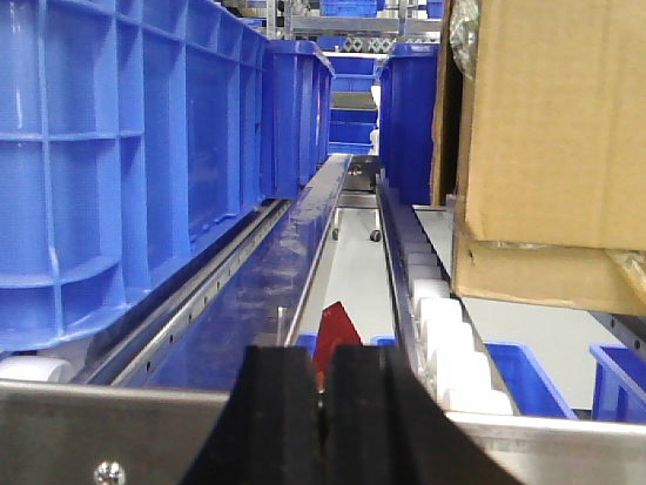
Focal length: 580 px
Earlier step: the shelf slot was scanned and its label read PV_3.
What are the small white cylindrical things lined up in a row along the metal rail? Conveyor rollers
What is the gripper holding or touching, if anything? Possibly a red object
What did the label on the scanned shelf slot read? PV_3
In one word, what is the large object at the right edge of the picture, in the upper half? Box
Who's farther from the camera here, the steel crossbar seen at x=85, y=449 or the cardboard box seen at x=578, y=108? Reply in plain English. When the steel crossbar seen at x=85, y=449 and the cardboard box seen at x=578, y=108 are compared by camera distance, the farther is the cardboard box.
